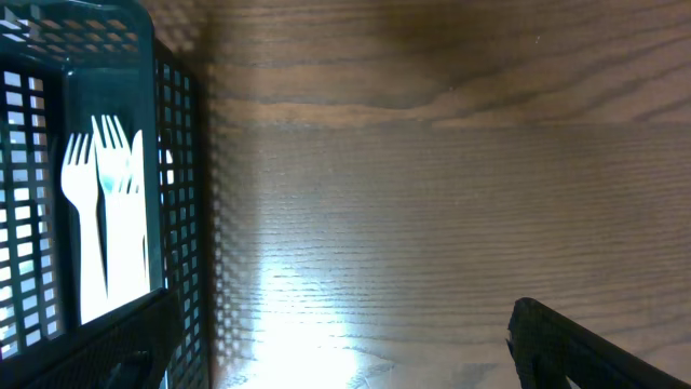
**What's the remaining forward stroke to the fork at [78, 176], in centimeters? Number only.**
16.1

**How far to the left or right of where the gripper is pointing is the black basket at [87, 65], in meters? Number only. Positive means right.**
-0.183

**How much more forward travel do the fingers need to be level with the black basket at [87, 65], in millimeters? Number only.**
190

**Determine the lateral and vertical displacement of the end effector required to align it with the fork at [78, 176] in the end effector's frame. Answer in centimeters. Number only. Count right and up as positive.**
(-19.3, -2.3)

